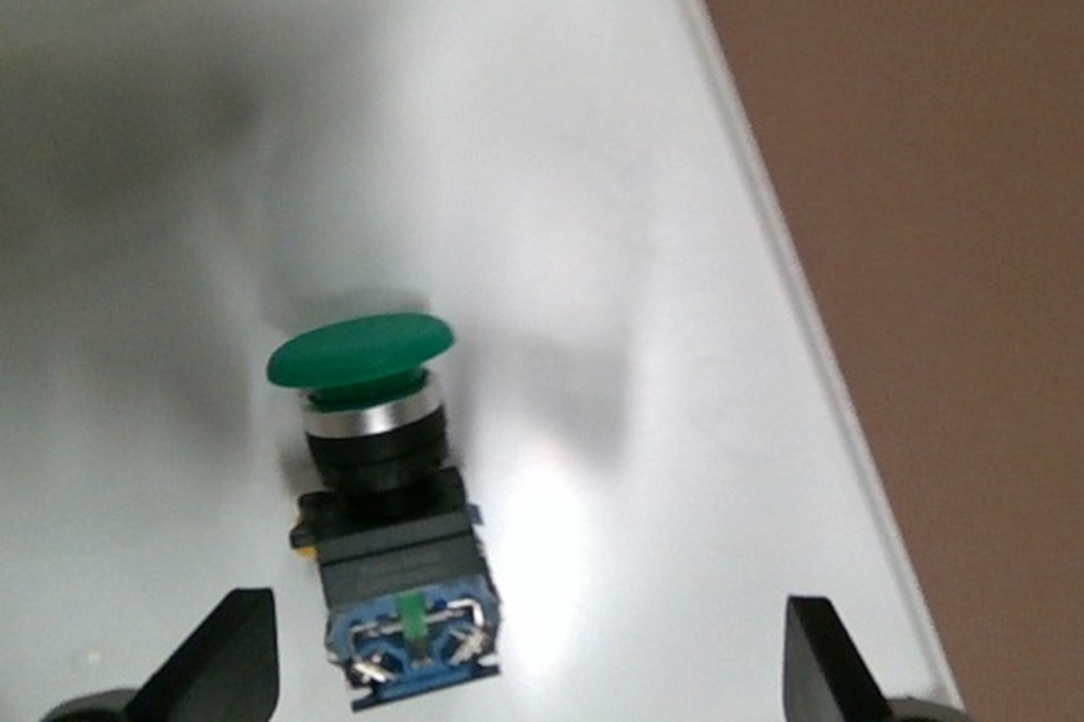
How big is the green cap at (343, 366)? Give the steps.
True span ≈ 4.4 cm
Opposite edges: (273, 382), (452, 342)
Apparent span = √((452 − 273)² + (382 − 342)²) = 183 px
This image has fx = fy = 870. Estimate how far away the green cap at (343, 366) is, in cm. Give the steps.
Distance from the camera = focal length × true span / apparent span = 870 × 4.4 / 183 = 20.9 cm
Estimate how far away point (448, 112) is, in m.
0.236
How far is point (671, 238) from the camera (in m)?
0.251
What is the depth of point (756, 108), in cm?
29.1
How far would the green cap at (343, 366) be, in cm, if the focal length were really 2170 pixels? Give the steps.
Distance from the camera = focal length × true span / apparent span = 2170 × 4.4 / 183 = 52.2 cm
